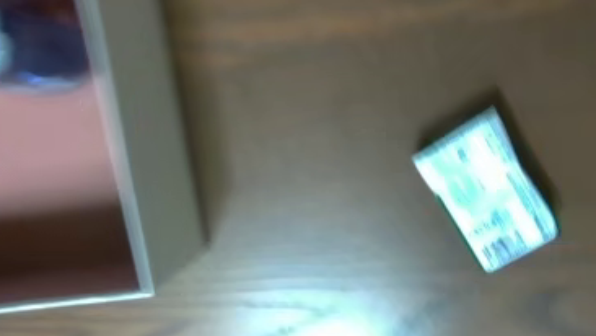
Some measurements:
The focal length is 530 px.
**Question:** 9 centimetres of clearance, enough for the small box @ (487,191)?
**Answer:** Yes.

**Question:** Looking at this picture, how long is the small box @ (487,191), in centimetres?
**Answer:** It measures roughly 8.9 centimetres.

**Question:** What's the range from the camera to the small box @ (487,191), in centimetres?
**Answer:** That's 31.9 centimetres.

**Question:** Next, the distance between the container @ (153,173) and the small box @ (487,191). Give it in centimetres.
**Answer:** 19.9 centimetres

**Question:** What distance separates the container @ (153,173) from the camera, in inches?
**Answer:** About 12.2 inches from the camera.

